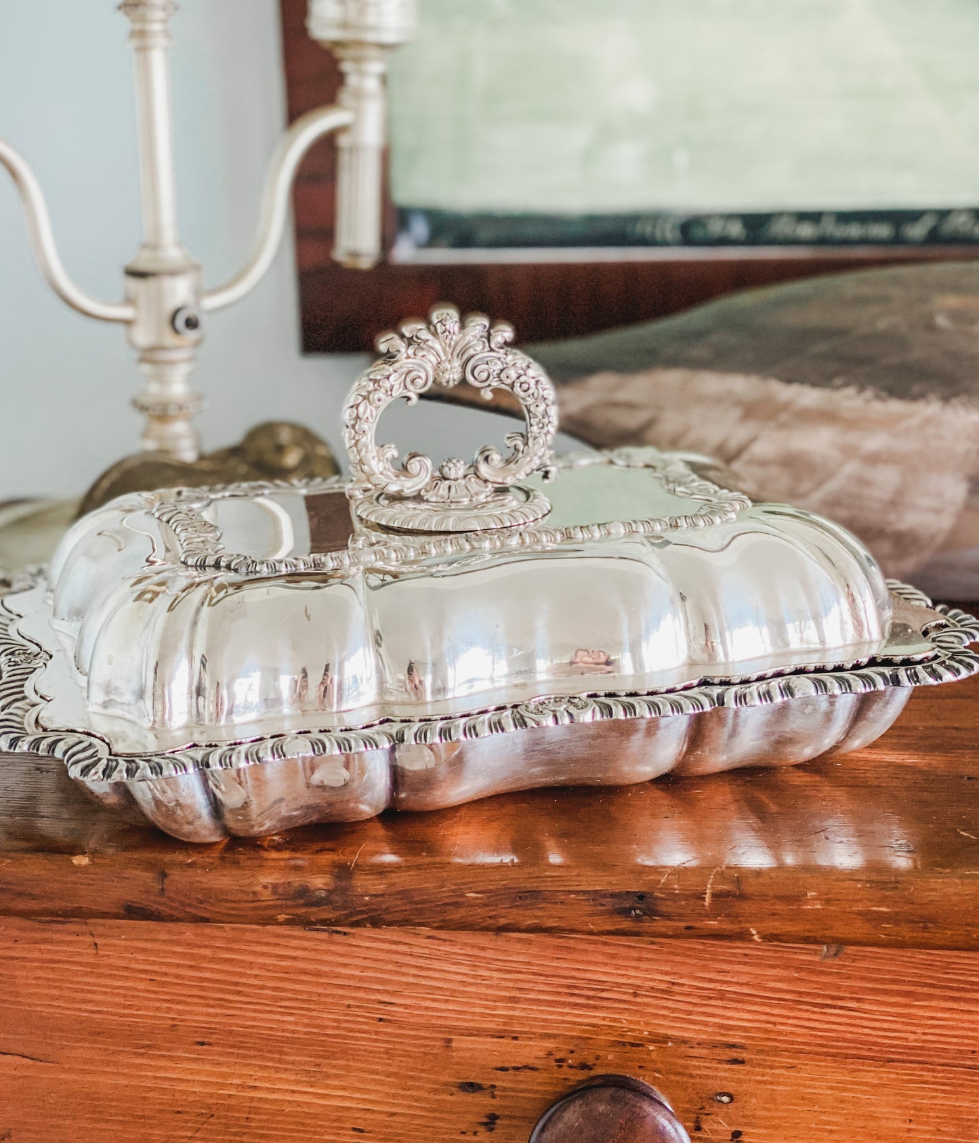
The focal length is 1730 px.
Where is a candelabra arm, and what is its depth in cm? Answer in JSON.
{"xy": [276, 201], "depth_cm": 72.2}
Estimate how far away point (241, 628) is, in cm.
47.1
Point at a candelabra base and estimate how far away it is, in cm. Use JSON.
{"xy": [219, 464], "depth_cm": 71.3}
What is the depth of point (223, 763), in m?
0.454
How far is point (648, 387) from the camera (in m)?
0.751
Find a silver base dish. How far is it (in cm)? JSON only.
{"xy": [499, 767], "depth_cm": 49.6}
